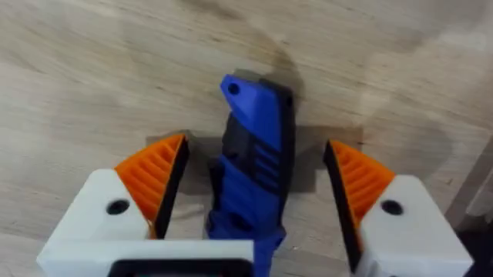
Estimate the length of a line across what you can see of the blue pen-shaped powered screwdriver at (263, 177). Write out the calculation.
Real size ~ 5.0 cm
Edges: (214, 172), (291, 180)
Size in pixels = sqrt((291 - 214)**2 + (180 - 172)**2) = 77 px
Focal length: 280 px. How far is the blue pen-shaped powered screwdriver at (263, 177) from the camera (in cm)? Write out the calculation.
Distance from the camera = focal length * real size / size in pixels = 280 * 5.0 / 77 = 18.2 cm
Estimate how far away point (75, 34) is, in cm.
18.4
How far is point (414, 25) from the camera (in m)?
0.187
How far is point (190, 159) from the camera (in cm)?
20.9
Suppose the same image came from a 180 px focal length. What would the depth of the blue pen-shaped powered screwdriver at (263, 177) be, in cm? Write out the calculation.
Distance from the camera = focal length * real size / size in pixels = 180 * 5.0 / 77 = 11.7 cm
